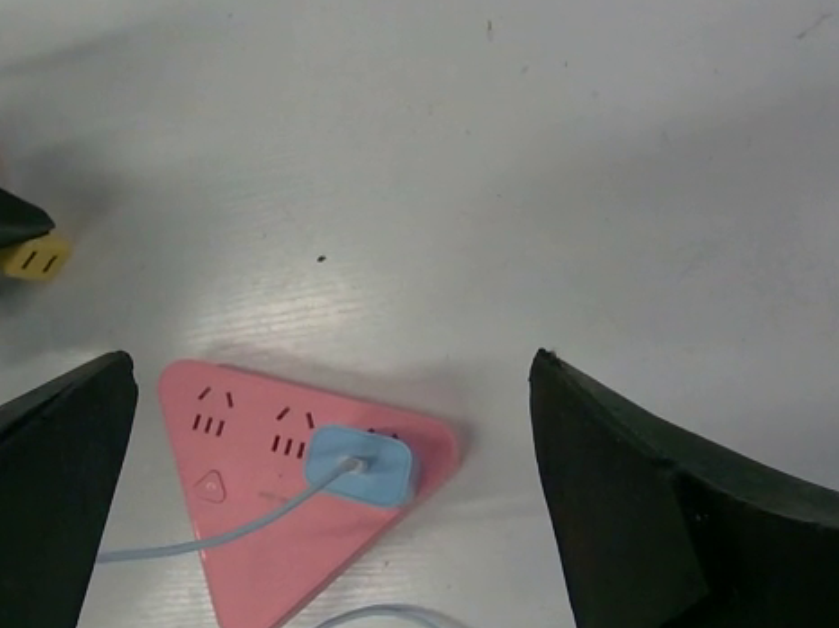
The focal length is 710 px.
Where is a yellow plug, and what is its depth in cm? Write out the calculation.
Position in the image: (36, 260)
Opposite edges: (2, 272), (71, 250)
Size in the image = √((71 - 2)² + (272 - 250)²) = 72 px
Actual size ≈ 4.0 cm
Depth = focal length · actual size / size in the image = 710 · 4.0 / 72 = 39.4 cm
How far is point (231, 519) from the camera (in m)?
0.33
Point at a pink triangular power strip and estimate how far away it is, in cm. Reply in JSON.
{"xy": [240, 427], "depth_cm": 33.8}
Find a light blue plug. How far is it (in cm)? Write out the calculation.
Position in the image: (387, 484)
Opposite edges: (355, 499), (371, 435)
Size in the image = √((371 - 355)² + (499 - 435)²) = 66 px
Actual size ≈ 2.6 cm
Depth = focal length · actual size / size in the image = 710 · 2.6 / 66 = 28.0 cm
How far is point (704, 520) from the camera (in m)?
0.07
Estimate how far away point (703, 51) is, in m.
0.34
